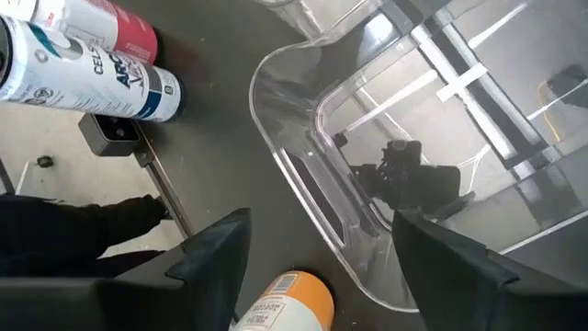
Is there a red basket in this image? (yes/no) No
What is the true 3D distance from the orange can at (287, 306) to the spot at (536, 108) in centimeters? Leave out the unit. 23.7
